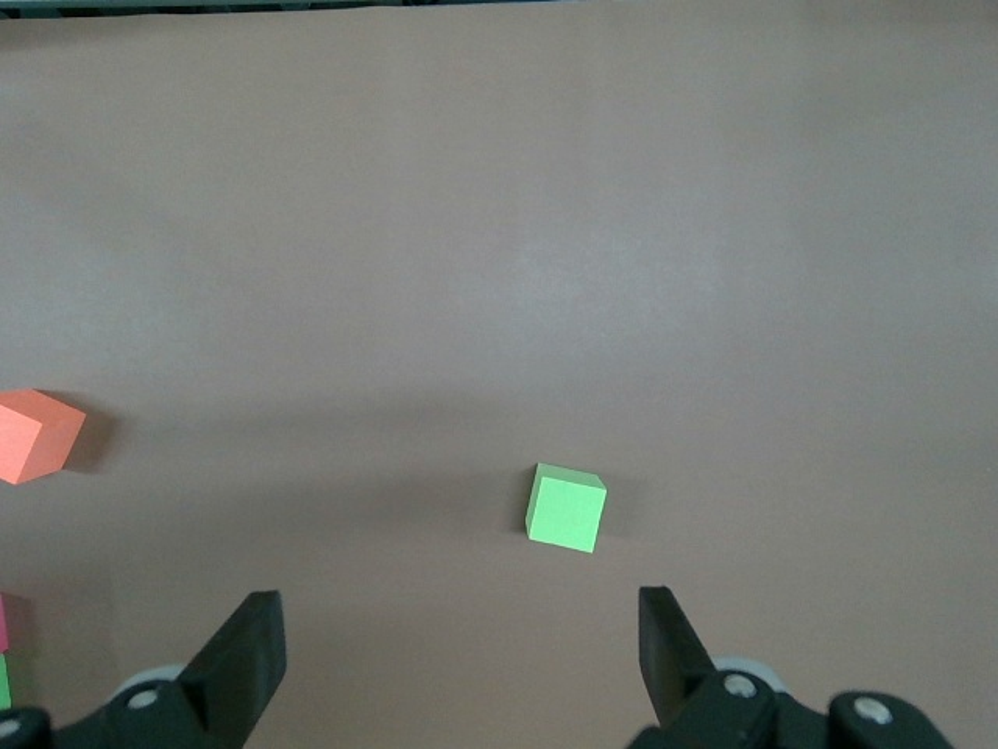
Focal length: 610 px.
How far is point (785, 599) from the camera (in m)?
0.615
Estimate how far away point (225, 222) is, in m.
0.583
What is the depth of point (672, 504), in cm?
60.7
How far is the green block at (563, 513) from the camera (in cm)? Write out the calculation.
Physical size ≈ 7.0 cm
Edge pixels: (557, 545), (573, 470)
Size in the image = √((573 - 557)² + (545 - 470)²) = 77 px
Distance = focal length · physical size / size in the image = 610 · 7.0 / 77 = 55.5 cm
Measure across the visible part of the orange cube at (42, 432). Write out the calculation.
Physical size ≈ 7.8 cm
Edge pixels: (42, 394), (42, 475)
Size in the image = 475 - 394 = 81 px
